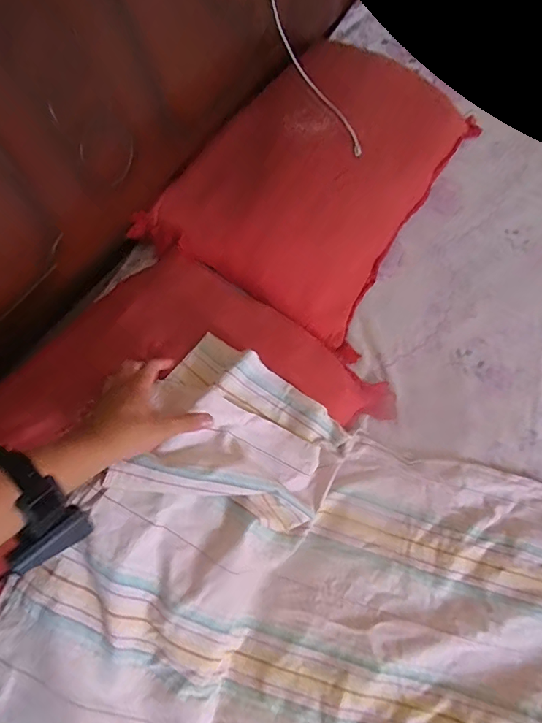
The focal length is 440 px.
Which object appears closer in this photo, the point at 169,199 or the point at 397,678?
the point at 397,678

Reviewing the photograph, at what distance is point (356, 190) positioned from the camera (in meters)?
0.750

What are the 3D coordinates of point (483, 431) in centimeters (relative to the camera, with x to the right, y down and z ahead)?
(34.3, 11.3, 70.6)

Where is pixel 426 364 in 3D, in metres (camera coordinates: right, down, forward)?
(0.266, 0.006, 0.752)

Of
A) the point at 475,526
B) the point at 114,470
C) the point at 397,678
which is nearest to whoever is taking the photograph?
the point at 114,470

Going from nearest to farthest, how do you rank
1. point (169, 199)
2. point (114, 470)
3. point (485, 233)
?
point (114, 470), point (169, 199), point (485, 233)

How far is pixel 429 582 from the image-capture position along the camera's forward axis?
613 mm

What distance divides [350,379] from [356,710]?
17.05 inches

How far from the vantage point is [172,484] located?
480 mm

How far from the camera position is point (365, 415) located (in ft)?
2.288

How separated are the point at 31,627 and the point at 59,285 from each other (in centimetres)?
43.3

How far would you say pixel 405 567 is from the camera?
61.7 cm

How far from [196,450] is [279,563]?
0.217 metres

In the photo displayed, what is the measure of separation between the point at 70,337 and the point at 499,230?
31.91 inches

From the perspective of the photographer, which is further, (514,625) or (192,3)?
(192,3)

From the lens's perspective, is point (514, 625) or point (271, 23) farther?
point (271, 23)

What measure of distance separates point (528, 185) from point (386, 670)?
0.924 m

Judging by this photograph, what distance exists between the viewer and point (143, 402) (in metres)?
0.457

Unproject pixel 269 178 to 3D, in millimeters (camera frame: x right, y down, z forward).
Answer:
(-2, -299, 718)

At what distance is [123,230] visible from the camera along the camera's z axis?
0.699 metres

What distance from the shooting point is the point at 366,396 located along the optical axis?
0.700 meters

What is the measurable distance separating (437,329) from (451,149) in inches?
15.35

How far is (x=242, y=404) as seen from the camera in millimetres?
556
